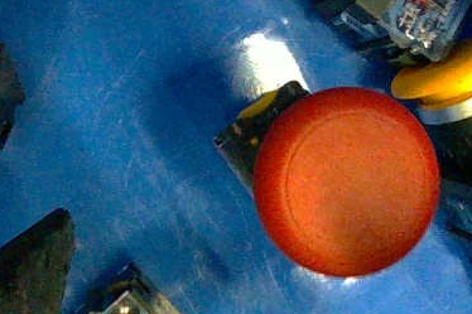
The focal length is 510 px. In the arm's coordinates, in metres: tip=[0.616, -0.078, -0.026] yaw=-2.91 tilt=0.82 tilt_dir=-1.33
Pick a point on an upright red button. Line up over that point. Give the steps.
Upright red button: at (347, 179)
Where the gripper would land: (276, 232)
Offset right in the image ≈ 0.011 m
Offset up in the image ≈ 0.008 m
Image right, in the arm's axes = (cos(yaw), sin(yaw)) = (cos(-2.91), sin(-2.91)) = (-0.973, -0.230)
Image up, in the arm's axes = (-sin(yaw), cos(yaw)) = (0.230, -0.973)
Move = offset right * image right + offset up * image up = 0.011 * (-0.973, -0.230) + 0.008 * (0.230, -0.973) = (-0.009, -0.010) m
New position = tip + move = (0.616, -0.078) + (-0.009, -0.010) = (0.607, -0.088) m
Length of the move = sqrt((-0.009)^2 + (-0.010)^2) = 0.013 m
Lined up to begin with (within 0.02 m)? 0.013 < 0.02, so yes
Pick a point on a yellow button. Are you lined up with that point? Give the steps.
Yellow button: at (454, 68)
Where the gripper would land: (276, 232)
Offset right in the image ≈ 0.054 m
Offset up in the image ≈ 0.049 m
Image right, in the arm's axes = (cos(yaw), sin(yaw)) = (cos(-2.91), sin(-2.91)) = (-0.973, -0.230)
Image up, in the arm's axes = (-sin(yaw), cos(yaw)) = (0.230, -0.973)
Move = offset right * image right + offset up * image up = 0.054 * (-0.973, -0.230) + 0.049 * (0.230, -0.973) = (-0.041, -0.060) m
New position = tip + move = (0.616, -0.078) + (-0.041, -0.060) = (0.575, -0.138) m
Length of the move = sqrt((-0.041)^2 + (-0.060)^2) = 0.073 m
Lined up (within 0.02 m)? 0.073 >= 0.02, so no
